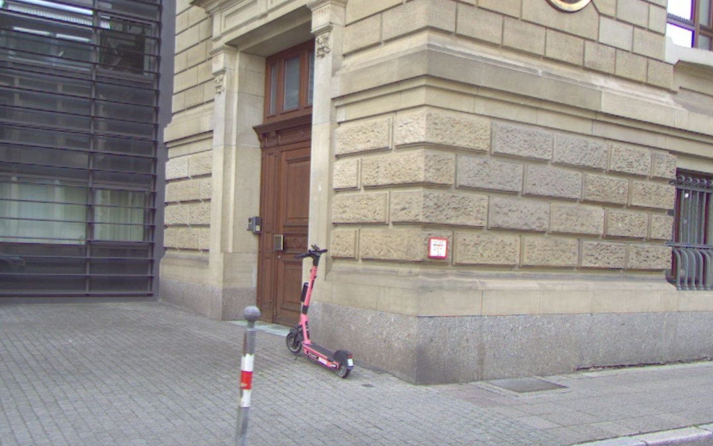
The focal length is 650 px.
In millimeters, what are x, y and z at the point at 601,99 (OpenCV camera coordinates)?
(2924, -1428, 8557)

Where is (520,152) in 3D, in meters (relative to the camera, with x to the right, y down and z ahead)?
(1.80, -0.75, 7.71)

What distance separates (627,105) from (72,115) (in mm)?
8373

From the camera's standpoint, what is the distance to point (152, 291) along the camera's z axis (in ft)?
37.1

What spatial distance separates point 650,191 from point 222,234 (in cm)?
590

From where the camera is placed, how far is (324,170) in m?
7.91

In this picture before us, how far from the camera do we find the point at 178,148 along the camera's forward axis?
1109 centimetres

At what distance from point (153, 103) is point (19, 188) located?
2.75 metres

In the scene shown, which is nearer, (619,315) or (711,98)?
(619,315)

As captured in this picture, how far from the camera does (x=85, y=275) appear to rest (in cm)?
1075

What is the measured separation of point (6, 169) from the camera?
10.0 m

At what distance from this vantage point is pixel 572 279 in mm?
8293

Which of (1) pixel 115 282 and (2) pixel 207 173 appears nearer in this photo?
(2) pixel 207 173

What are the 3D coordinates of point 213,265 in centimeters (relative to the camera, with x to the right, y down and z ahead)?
(-220, 62, 979)

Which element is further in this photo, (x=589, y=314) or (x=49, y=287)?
(x=49, y=287)

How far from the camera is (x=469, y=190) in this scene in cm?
736

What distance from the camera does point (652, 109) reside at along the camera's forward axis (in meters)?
9.17

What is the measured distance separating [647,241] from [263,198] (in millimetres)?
5309

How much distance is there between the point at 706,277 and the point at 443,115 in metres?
5.75

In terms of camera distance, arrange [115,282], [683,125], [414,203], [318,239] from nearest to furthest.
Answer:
[414,203] < [318,239] < [683,125] < [115,282]

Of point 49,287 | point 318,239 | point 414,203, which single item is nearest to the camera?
point 414,203

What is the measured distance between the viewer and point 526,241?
25.8 feet

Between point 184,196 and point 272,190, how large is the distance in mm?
1876
